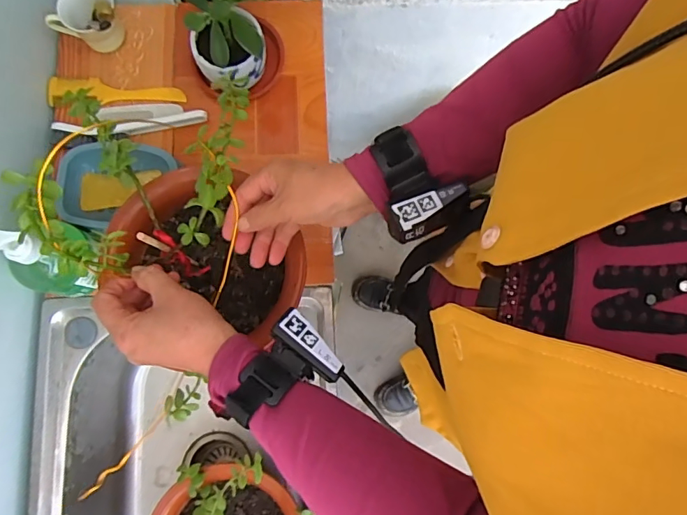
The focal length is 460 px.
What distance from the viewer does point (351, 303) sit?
135.0cm

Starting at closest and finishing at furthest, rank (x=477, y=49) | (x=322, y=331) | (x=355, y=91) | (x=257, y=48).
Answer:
(x=257, y=48) → (x=322, y=331) → (x=477, y=49) → (x=355, y=91)

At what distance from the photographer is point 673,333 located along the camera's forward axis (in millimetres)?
160

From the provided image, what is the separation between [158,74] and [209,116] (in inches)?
3.94

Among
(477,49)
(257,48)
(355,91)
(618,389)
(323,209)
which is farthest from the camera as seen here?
(355,91)

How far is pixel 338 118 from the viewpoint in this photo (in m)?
1.142

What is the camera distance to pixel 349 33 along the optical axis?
785 mm

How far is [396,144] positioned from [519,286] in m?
0.188

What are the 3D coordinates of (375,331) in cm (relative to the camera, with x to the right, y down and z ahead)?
(9.2, 21.3, 133.8)

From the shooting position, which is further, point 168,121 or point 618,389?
point 168,121

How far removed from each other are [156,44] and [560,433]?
70.8 cm

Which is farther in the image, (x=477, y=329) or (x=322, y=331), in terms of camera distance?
(x=322, y=331)

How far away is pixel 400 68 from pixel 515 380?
0.828m

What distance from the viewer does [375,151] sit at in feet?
1.276

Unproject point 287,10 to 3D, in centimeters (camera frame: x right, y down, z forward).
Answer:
(-8.2, -36.5, 68.4)

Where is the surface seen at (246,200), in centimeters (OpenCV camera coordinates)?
(-9.1, -5.3, 43.1)

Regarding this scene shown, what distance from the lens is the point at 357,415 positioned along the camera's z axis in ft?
1.193

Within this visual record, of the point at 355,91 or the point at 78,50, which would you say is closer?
the point at 78,50

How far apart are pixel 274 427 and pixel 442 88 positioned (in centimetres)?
86.6

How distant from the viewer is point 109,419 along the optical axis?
699mm

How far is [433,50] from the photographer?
861 millimetres

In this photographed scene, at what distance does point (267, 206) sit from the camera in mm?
412

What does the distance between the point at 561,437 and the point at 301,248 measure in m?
0.346
